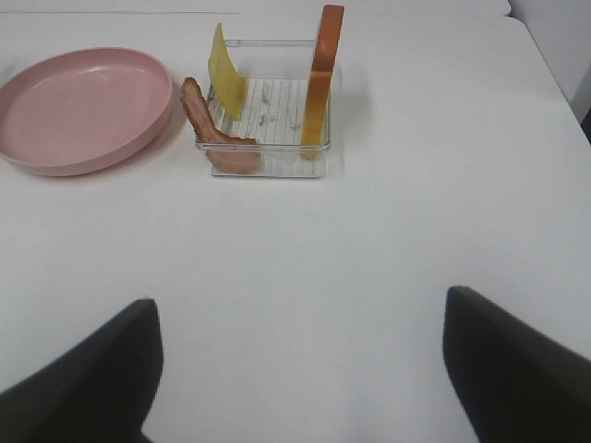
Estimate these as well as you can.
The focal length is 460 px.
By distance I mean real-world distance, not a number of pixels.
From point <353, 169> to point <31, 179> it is 0.33 meters.
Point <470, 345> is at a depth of 0.10 meters.
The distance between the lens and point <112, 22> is 0.67 meters.
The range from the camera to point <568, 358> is 0.08 meters.
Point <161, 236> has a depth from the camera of 0.43 meters.
